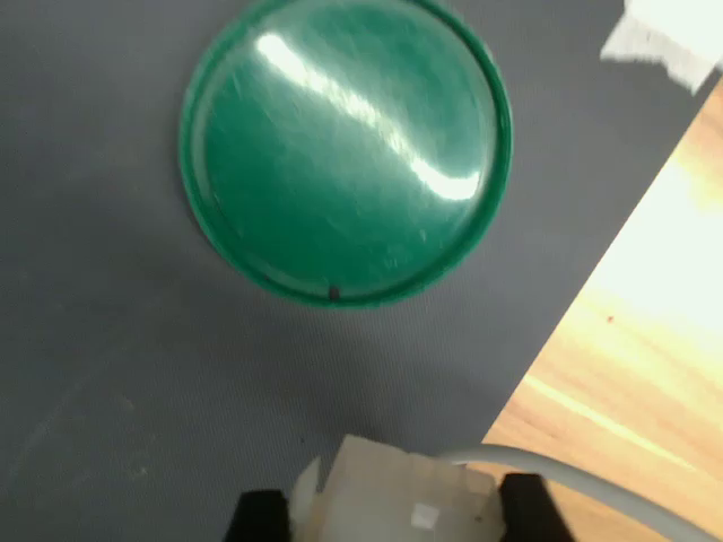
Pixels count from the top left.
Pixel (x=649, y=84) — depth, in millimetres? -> 194 mm
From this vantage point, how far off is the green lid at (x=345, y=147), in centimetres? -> 18.7 cm
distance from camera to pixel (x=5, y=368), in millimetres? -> 193 mm
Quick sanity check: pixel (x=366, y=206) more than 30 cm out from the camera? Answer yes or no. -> No
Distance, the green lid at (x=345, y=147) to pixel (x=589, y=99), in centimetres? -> 7.0 cm
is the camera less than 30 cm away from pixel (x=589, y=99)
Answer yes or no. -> Yes
